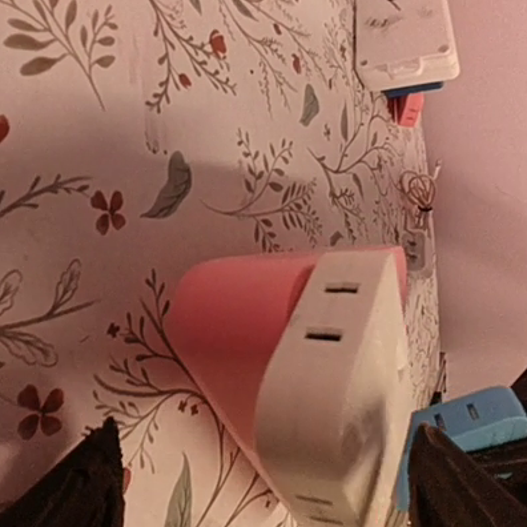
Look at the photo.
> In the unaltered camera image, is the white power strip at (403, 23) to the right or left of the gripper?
right
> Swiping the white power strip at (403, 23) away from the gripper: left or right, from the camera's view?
right
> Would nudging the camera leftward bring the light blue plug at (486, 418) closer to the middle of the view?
no
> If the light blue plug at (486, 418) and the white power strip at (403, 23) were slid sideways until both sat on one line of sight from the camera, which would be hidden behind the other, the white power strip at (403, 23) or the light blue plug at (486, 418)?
the white power strip
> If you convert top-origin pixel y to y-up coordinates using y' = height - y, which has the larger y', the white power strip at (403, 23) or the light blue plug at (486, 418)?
the white power strip
